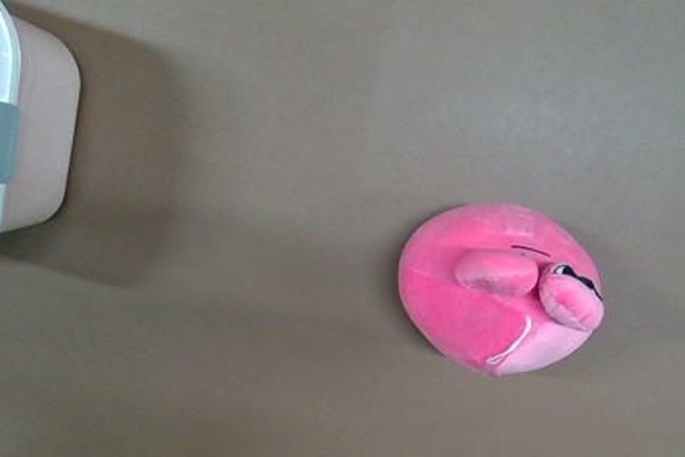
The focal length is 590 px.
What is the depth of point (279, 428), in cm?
66.9
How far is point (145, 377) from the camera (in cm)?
66.5
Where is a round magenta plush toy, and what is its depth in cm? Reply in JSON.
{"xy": [500, 288], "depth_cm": 43.3}
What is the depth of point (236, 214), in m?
0.615
